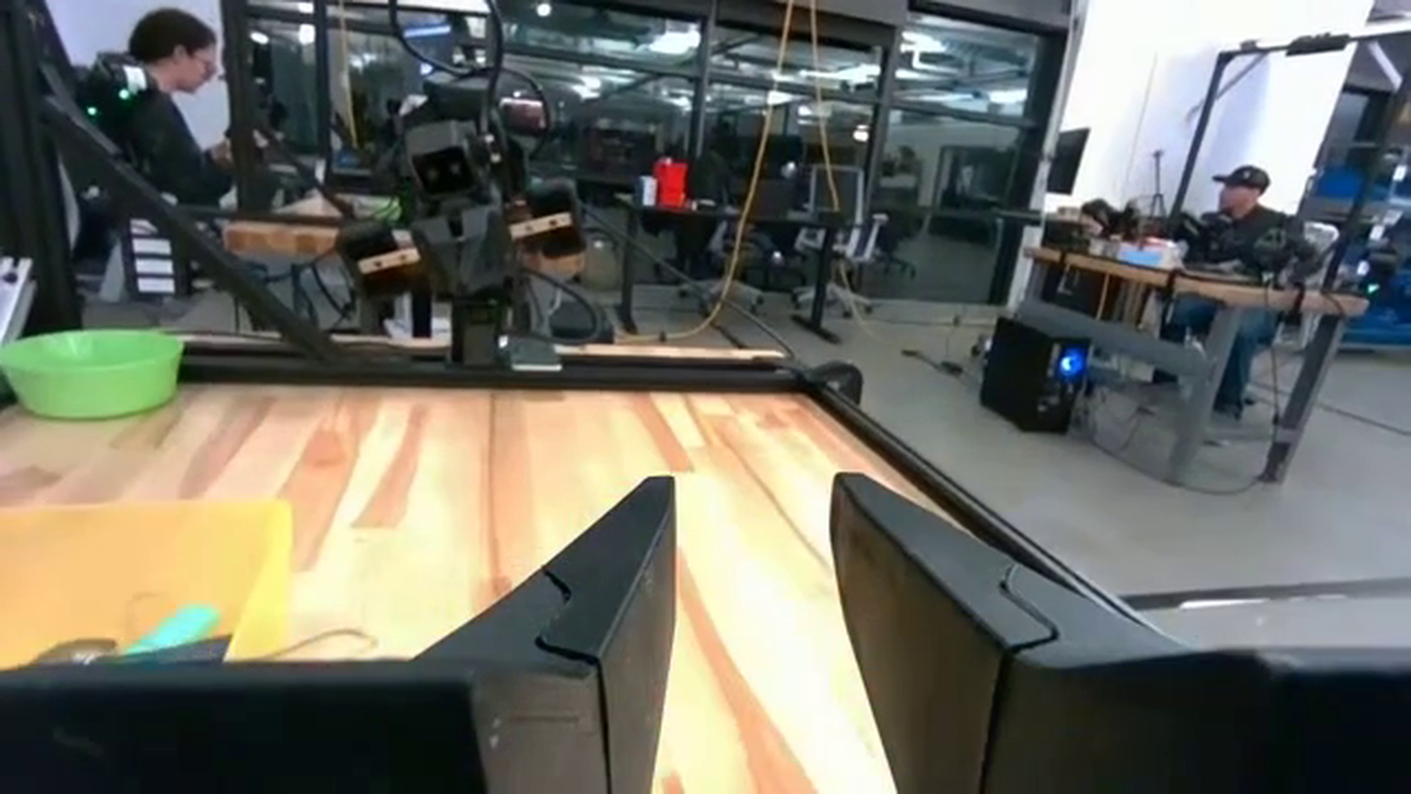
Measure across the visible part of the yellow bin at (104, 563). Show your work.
True size ~ 6.1 cm
Edges: (142, 503), (147, 630)
Size in pixels = sqrt((147 - 142)**2 + (630 - 503)**2) = 127 px
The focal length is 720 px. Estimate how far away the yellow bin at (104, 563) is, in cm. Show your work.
Distance from the camera = focal length * true size / size in pixels = 720 * 6.1 / 127 = 34.6 cm
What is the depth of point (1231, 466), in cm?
327.2
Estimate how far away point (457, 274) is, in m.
0.563
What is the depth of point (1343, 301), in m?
2.874
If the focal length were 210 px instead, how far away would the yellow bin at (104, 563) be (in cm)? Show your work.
Distance from the camera = focal length * true size / size in pixels = 210 * 6.1 / 127 = 10.1 cm
